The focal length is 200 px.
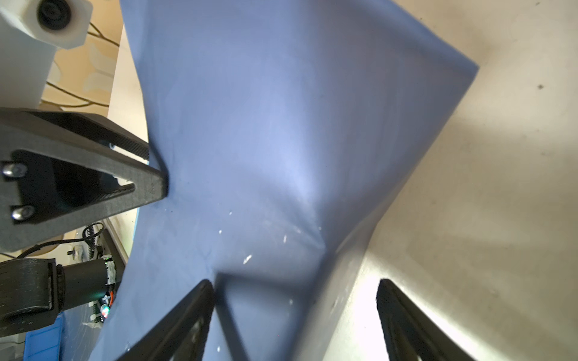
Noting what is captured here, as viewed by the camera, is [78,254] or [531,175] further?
[78,254]

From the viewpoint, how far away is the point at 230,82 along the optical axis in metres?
0.080

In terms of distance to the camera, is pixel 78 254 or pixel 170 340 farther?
pixel 78 254

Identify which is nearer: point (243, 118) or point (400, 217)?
point (243, 118)

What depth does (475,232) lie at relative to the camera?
4.00 inches

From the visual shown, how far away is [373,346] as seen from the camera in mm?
125

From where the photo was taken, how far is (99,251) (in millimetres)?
386

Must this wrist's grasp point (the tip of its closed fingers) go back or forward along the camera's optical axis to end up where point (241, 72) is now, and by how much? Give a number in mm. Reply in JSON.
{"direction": "back", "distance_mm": 18}

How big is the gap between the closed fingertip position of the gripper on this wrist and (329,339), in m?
0.076

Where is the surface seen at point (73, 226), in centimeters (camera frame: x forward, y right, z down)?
(11.3, -12.4, 2.7)

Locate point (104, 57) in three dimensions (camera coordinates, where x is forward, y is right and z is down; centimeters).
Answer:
(48.0, -45.6, -26.3)

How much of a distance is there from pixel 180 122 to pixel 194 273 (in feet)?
0.246

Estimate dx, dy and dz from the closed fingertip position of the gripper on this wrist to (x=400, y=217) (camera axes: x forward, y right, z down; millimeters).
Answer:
(26, 63, -27)

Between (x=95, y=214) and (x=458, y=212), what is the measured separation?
0.653ft

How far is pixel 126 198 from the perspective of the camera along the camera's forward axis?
0.114m

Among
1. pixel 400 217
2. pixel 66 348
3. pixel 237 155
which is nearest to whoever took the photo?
pixel 237 155

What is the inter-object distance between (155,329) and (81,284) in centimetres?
39.8

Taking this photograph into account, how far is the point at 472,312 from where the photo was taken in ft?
0.331

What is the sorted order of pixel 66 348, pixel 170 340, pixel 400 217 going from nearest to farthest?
pixel 170 340, pixel 400 217, pixel 66 348

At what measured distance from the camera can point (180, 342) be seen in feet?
0.217

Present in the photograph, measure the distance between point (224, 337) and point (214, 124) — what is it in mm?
98

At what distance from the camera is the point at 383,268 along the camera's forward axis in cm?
12.4

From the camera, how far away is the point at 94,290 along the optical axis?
32.5 cm

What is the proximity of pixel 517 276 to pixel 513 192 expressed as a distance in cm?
3.7

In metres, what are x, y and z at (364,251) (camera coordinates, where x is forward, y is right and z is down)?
(0.129, 0.044, 0.045)

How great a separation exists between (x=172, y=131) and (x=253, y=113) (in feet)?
0.196

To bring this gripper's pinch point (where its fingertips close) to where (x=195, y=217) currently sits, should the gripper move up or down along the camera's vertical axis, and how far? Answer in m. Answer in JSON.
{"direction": "up", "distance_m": 0.030}
